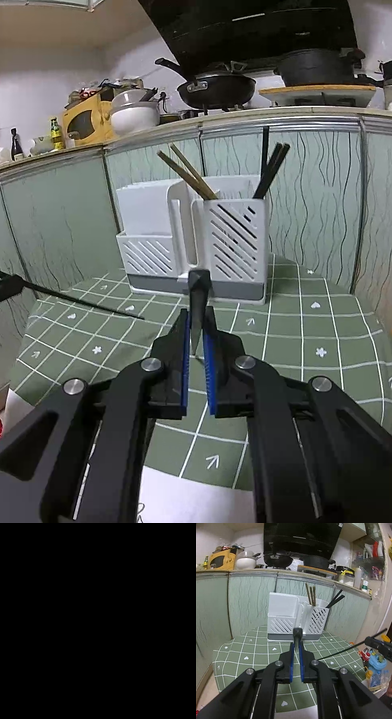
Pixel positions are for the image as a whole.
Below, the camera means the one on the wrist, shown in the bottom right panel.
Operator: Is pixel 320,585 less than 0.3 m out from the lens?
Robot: No
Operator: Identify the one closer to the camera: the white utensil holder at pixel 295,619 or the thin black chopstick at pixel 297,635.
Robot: The thin black chopstick
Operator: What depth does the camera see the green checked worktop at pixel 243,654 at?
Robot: 26.4 cm
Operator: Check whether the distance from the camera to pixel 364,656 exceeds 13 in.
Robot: Yes
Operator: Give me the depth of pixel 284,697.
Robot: 16.5 cm
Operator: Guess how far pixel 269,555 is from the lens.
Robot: 70.3 cm
